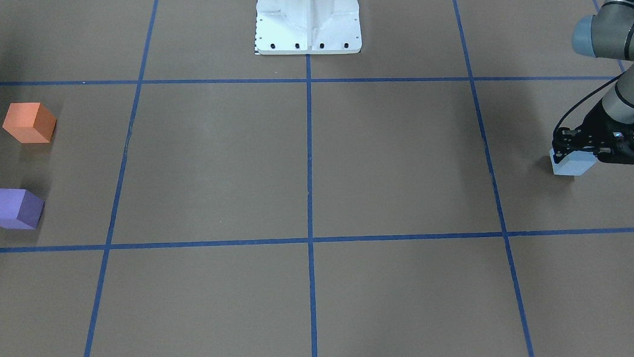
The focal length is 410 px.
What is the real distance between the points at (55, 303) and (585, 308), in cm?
100.3
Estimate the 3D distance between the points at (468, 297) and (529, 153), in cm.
37.1
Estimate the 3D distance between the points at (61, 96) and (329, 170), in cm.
64.0
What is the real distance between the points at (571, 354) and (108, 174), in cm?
98.5
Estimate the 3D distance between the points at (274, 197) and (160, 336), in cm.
33.4
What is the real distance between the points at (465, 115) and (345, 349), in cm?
59.1
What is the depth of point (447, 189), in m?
0.89
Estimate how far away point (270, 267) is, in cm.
81.0
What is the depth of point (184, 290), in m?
0.78
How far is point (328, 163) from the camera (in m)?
0.91
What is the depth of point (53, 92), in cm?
94.8
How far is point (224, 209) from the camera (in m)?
0.85
